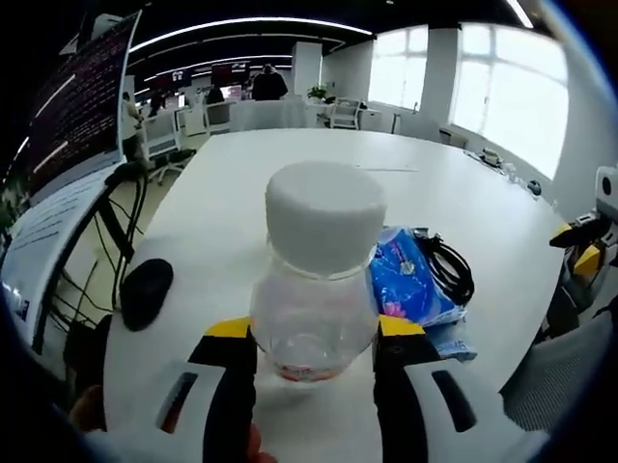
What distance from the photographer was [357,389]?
5.40 inches

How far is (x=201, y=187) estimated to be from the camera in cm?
40.8

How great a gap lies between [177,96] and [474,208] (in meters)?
3.721

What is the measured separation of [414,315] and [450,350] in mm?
58

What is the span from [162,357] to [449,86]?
346.3 centimetres

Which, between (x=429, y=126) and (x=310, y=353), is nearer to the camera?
(x=310, y=353)

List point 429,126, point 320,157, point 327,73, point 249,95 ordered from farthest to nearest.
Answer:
point 327,73 > point 249,95 > point 429,126 > point 320,157

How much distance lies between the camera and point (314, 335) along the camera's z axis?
72mm

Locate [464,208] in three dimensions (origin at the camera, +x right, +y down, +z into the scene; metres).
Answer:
(0.388, -0.053, 0.423)

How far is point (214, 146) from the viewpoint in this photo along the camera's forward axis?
0.689 m

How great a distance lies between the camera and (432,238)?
0.274 metres

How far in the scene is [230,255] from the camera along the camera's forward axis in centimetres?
25.7

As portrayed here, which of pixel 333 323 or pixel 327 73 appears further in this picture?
pixel 327 73

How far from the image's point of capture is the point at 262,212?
1.116 ft

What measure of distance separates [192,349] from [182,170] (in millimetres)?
2800

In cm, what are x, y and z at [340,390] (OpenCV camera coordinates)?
(2.2, 14.1, 13.7)

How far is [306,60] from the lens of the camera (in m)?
4.221

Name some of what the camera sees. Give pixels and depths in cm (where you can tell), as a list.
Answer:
- wide white cap (325, 217)
- clear plastic bottle (314, 304)
- coiled black cable (447, 268)
- blue packet (410, 280): 20.7 cm
- black mouse (147, 289): 17.0 cm
- white table (251, 174): 46.8 cm
